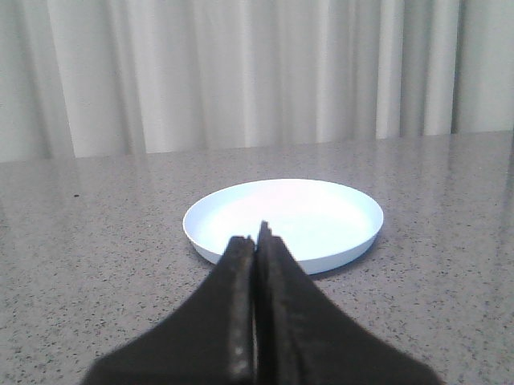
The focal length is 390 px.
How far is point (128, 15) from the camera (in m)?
0.647
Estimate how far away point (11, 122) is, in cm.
69.2
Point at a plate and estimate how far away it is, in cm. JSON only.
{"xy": [282, 216], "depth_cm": 41.1}
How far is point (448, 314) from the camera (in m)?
0.250
